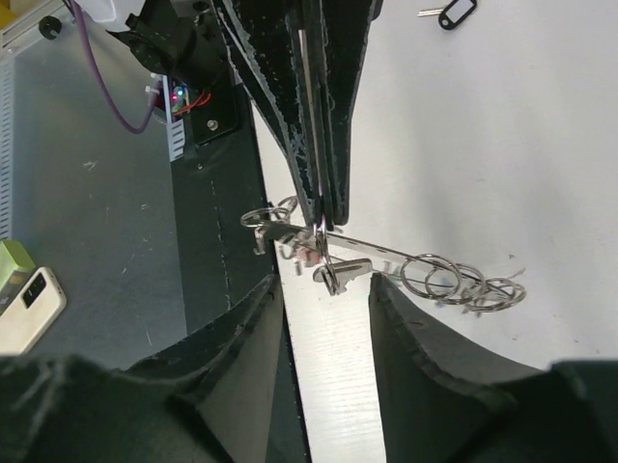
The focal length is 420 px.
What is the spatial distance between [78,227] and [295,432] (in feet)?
1.427

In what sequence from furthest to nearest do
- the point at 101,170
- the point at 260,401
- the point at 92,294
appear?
the point at 101,170 > the point at 92,294 > the point at 260,401

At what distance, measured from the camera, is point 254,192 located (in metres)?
0.497

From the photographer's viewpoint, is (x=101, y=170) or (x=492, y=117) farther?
(x=101, y=170)

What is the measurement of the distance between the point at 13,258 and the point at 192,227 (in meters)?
0.312

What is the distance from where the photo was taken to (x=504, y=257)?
0.369 m

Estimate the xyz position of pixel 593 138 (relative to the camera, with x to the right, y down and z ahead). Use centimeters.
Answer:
(25.3, -8.3, 35.7)

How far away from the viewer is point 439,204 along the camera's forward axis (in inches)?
15.88

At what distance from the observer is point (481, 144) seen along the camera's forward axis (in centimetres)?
39.8

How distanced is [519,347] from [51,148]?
726 millimetres

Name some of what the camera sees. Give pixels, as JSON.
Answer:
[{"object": "keys", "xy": [345, 271]}]

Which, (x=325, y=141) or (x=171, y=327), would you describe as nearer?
(x=325, y=141)

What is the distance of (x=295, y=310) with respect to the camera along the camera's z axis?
44.6 centimetres

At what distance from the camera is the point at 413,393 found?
72 millimetres

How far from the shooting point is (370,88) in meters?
0.462

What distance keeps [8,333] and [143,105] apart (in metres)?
0.387

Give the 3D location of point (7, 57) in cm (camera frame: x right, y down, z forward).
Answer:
(-56.2, -32.5, 80.2)

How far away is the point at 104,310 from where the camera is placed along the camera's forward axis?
0.565 meters
